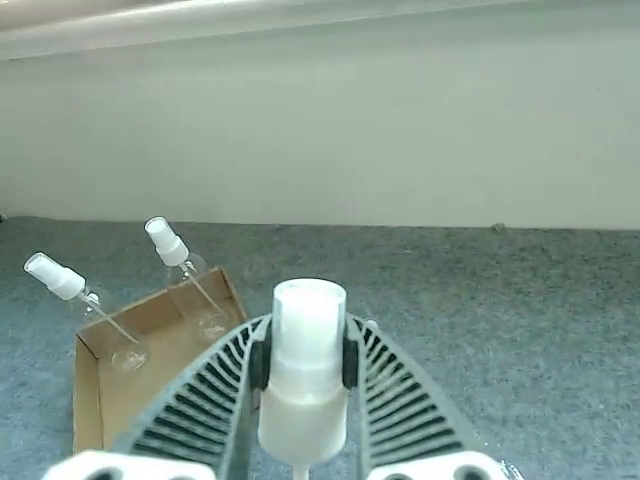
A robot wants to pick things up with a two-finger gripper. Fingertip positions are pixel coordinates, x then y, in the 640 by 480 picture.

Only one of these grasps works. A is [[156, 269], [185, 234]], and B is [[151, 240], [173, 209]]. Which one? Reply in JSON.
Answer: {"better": "A", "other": "misses"}

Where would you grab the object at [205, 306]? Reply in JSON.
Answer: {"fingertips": [[147, 262], [196, 240]]}

